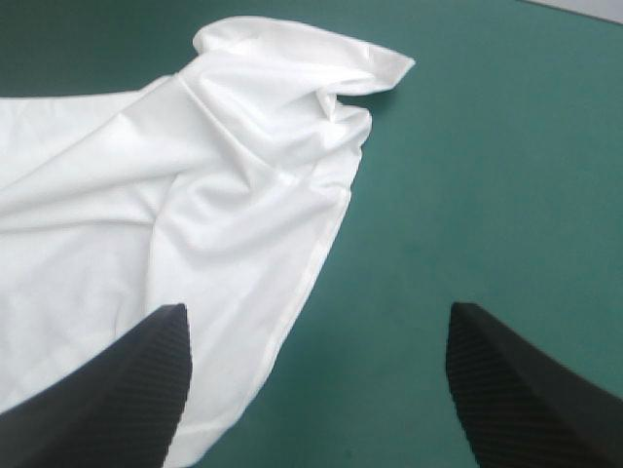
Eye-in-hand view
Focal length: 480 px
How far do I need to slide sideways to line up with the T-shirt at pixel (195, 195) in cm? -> 8.3 to the left
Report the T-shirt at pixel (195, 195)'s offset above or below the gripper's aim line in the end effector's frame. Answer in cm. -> 3.6 down
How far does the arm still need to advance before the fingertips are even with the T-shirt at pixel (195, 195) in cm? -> 21.7
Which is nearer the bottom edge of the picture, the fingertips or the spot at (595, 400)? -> the spot at (595, 400)
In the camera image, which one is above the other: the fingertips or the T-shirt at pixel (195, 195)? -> the T-shirt at pixel (195, 195)
